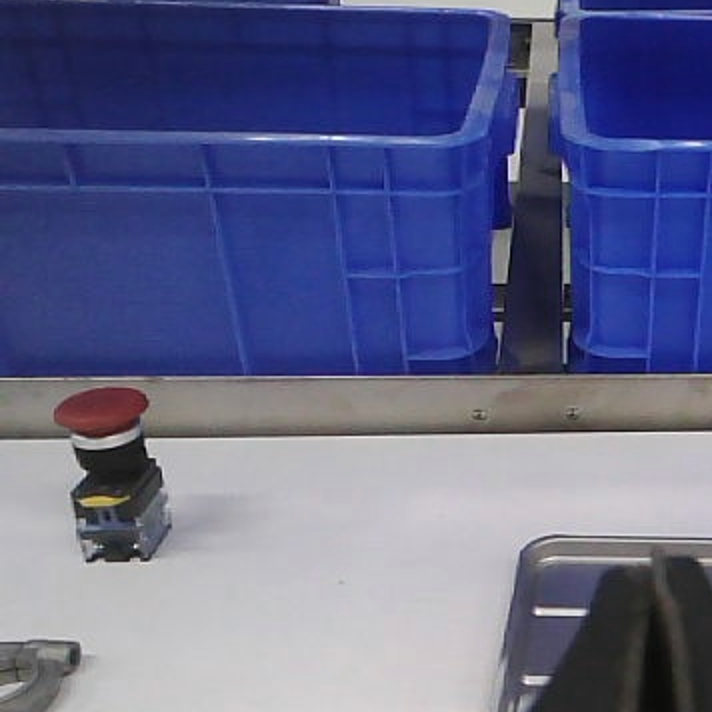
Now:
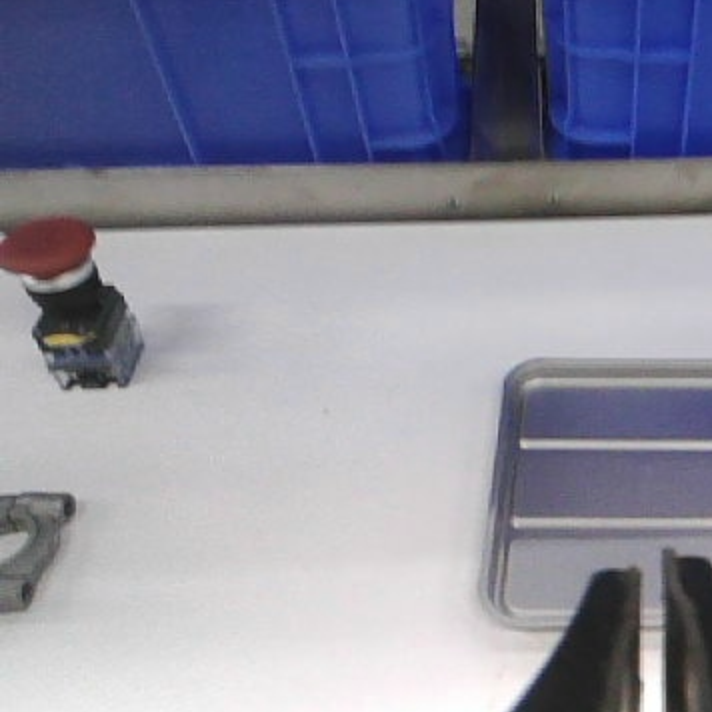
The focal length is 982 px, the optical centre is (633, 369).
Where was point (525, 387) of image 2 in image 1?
[540, 563]
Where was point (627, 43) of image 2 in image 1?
[644, 263]
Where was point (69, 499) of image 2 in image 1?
[75, 647]
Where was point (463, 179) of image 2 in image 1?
[490, 390]
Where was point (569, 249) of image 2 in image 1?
[586, 452]
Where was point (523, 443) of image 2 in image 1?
[536, 610]
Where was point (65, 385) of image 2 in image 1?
[89, 557]
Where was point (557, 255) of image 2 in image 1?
[575, 457]
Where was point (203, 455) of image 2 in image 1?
[215, 616]
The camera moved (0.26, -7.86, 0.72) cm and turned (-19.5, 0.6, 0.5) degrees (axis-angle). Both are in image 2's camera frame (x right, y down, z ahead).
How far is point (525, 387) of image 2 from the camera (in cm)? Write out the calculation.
In image 1: (540, 563)
Lens distortion: small
Without the rotation = (540, 563) rotated by (19.5, -0.6, -0.5) degrees = (531, 226)
Disparity in y = 226 - 387 = -161 px
Pixels from centre = 226 - 369 = -143 px
Depth = (focal length * move down - pixels from centre * move ahead) / disparity = (982 * (-7.86) - (-143) * 0.72) / (-161) = (-7718.52 - (-102.96)) / (-161) = -7615.56 / (-161) = 47.3 cm
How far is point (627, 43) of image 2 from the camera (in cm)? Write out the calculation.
In image 1: (644, 263)
Lens distortion: small
Without the rotation = (644, 263) rotated by (19.5, -0.6, -0.5) degrees = (632, -103)
Disparity in y = -103 - 43 = -146 px
Pixels from centre = -103 - 369 = -472 px
Depth = (focal length * move down - pixels from centre * move ahead) / disparity = (982 * (-7.86) - (-472) * 0.72) / (-146) = (-7718.52 - (-339.84)) / (-146) = -7378.68 / (-146) = 50.5 cm
